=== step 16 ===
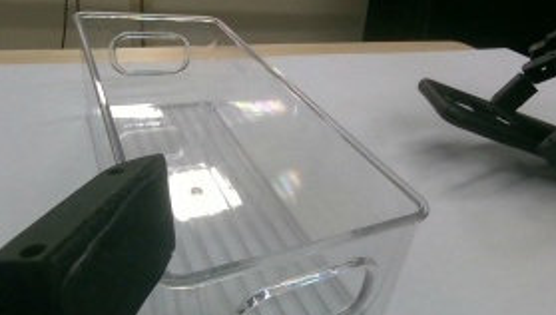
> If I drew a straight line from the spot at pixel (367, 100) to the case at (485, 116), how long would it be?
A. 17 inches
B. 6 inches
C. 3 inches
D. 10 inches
B
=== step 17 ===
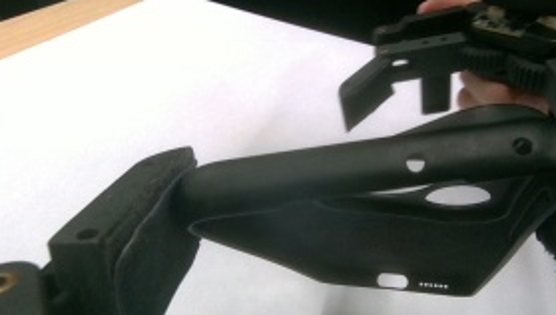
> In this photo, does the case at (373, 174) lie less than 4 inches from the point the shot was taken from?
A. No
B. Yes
B
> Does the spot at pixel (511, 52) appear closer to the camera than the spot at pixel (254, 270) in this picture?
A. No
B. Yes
B
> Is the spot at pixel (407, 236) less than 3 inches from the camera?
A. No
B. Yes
A
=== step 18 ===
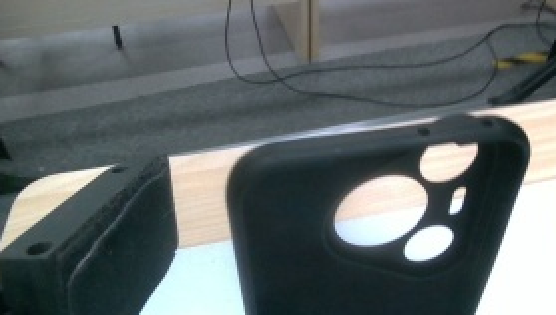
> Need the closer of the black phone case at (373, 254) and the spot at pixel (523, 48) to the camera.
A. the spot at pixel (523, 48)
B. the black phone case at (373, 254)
B
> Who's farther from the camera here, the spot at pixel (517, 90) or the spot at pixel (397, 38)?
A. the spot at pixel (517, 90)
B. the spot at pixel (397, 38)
B
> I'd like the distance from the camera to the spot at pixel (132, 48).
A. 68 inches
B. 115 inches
A
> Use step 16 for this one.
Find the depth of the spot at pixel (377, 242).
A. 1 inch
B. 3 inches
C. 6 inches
C
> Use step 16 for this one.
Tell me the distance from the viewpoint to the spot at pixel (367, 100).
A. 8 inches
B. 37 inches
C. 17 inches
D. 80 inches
C
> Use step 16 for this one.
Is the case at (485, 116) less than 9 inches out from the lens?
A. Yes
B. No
B
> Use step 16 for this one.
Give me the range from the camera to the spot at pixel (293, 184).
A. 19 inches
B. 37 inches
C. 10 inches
C
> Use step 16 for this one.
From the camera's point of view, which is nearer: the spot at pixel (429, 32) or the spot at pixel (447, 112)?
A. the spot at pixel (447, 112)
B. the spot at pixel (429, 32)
A
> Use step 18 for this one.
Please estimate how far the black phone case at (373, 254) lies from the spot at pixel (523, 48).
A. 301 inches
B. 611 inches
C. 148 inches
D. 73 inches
D
